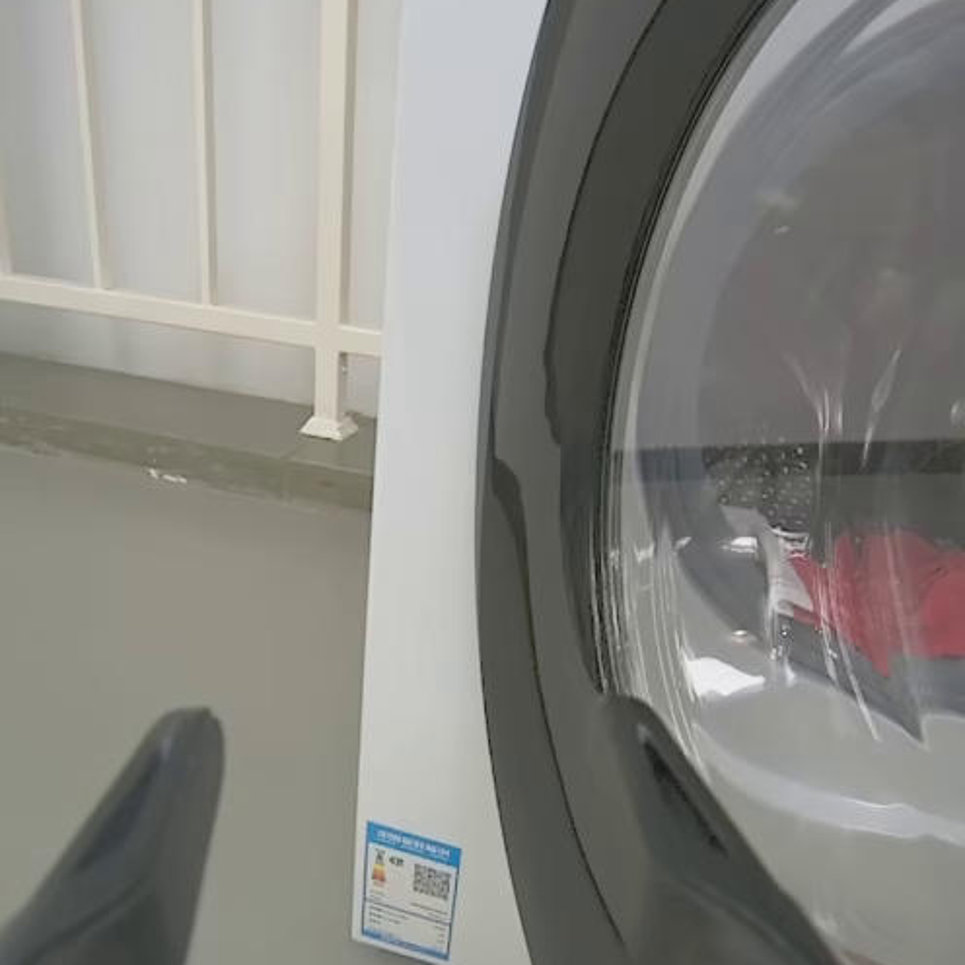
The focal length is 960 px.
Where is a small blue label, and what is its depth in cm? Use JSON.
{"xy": [407, 884], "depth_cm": 60.6}
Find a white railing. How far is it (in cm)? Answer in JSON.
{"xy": [86, 139], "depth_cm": 112.9}
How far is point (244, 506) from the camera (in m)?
1.235
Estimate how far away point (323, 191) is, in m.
1.069
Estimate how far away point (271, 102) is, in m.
1.064
